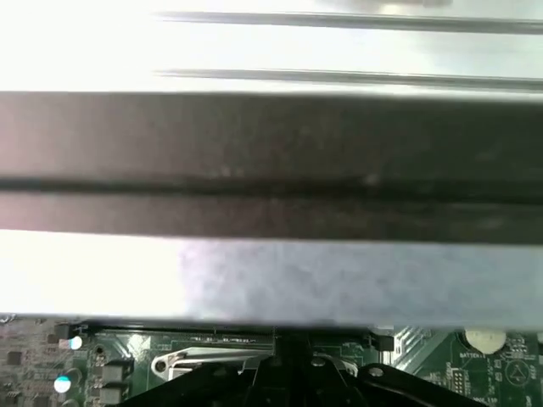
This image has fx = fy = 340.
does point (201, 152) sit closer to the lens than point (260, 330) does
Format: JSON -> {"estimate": true}
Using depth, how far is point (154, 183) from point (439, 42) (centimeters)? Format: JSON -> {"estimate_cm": 20.9}
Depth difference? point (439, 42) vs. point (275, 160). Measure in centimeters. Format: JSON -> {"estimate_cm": 13.7}
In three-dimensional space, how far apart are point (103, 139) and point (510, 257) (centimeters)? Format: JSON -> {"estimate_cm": 8.1}
